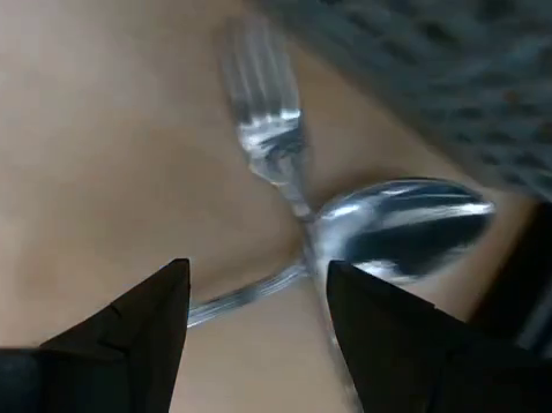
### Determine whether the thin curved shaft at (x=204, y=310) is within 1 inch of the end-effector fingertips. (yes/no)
No

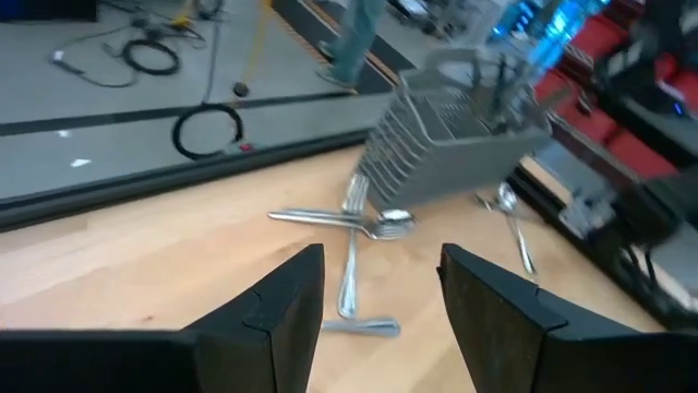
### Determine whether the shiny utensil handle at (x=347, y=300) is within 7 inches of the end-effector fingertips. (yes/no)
No

